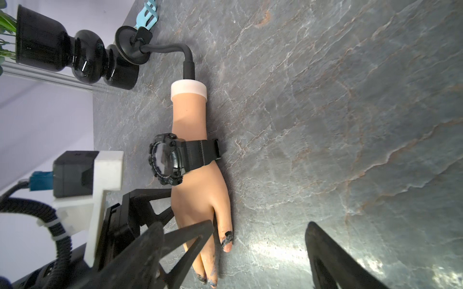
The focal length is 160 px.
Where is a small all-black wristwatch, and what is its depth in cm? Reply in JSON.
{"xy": [177, 157], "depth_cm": 17.4}
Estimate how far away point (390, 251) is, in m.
0.119
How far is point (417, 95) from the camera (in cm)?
11.3
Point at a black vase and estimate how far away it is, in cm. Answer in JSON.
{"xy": [49, 50], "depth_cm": 29.9}
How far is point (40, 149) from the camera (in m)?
0.594
